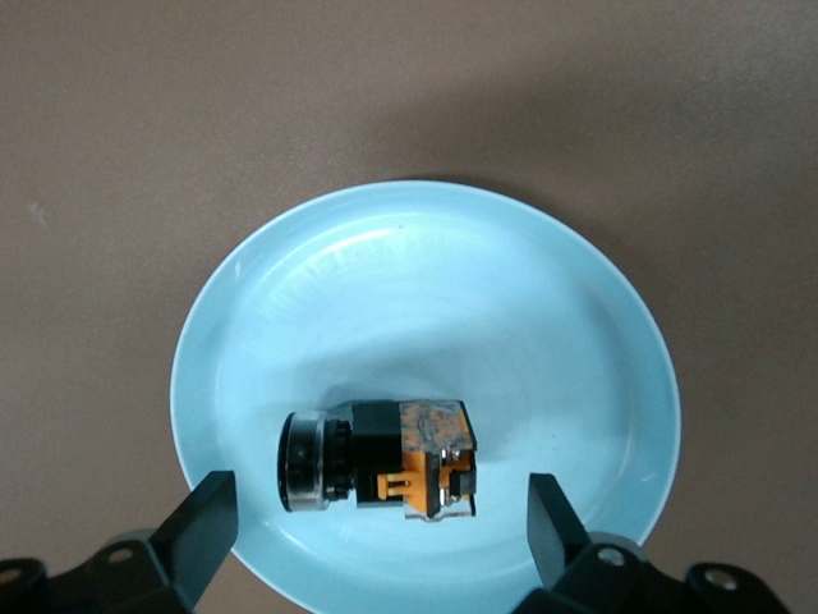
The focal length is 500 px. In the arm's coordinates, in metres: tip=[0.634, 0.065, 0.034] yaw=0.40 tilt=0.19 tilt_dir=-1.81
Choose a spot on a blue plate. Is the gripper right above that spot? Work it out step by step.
Blue plate: pixel (396, 288)
Where the gripper would land: (382, 497)
Error right in the image ≈ 0.004 m
Error up in the image ≈ 0.066 m
Image right, in the arm's axes = (cos(yaw), sin(yaw)) = (cos(0.40), sin(0.40)) = (0.921, 0.389)
Image up, in the arm's axes = (-sin(yaw), cos(yaw)) = (-0.389, 0.921)
Move = error right × image right + error up × image up = 0.004 × (0.921, 0.389) + 0.066 × (-0.389, 0.921) = (-0.022, 0.062) m
New position = tip + move = (0.634, 0.065) + (-0.022, 0.062) = (0.612, 0.127) m
Length of the move = √((-0.022)² + 0.062²) = 0.066 m
Lined up (within 0.02 m)? 0.066 ≥ 0.02, so no
